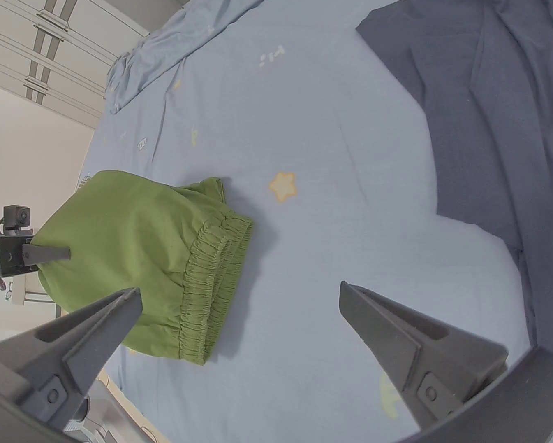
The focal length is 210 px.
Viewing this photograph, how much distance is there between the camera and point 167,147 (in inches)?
15.50

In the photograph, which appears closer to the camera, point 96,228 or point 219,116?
point 96,228

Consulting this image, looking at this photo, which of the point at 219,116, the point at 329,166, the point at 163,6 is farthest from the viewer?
the point at 163,6

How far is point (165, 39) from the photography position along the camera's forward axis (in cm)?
46.5

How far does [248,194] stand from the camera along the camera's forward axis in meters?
0.270

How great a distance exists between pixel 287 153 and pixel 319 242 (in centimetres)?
11.2

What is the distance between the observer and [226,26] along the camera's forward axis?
38.4cm

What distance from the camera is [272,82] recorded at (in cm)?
28.3

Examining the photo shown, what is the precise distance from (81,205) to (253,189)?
0.230 metres

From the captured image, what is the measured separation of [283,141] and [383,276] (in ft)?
0.613

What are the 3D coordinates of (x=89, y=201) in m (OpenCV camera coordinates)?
(-0.239, -0.017, 0.207)

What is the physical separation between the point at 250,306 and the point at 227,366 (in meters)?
0.088

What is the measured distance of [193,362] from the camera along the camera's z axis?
8.56 inches

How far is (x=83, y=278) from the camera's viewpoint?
18.9 centimetres

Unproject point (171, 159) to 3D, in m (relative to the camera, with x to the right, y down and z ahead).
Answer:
(-0.207, -0.120, 0.376)

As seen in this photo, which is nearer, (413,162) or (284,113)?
(413,162)

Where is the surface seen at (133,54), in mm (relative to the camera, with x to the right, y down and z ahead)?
(-663, -789, 665)

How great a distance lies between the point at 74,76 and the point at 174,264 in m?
1.896

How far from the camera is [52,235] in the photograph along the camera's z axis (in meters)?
0.174

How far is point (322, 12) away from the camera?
0.842 ft

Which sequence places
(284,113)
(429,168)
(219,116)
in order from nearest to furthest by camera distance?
(429,168), (284,113), (219,116)

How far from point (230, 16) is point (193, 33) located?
14.1 cm

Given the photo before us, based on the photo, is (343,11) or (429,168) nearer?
(429,168)
